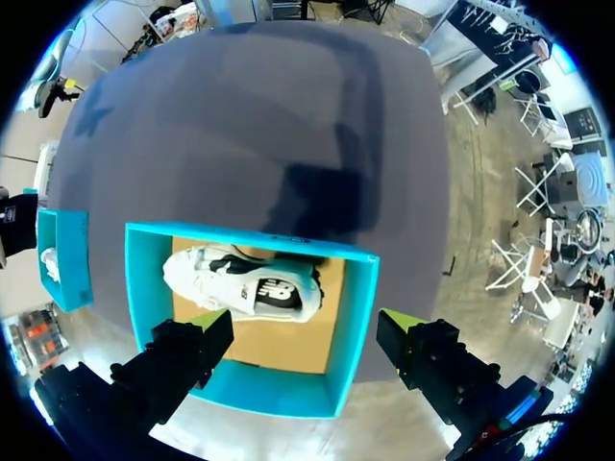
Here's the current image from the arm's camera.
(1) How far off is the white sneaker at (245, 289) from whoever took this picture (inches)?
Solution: 10.5 in
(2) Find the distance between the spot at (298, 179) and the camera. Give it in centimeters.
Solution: 36.6 cm
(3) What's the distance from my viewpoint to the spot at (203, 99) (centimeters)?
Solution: 35.2 cm
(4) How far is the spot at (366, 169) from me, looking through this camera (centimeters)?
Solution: 36.9 cm
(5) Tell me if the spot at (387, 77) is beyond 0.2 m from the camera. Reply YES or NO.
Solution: YES
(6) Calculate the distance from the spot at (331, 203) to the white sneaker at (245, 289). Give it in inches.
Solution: 8.4 in
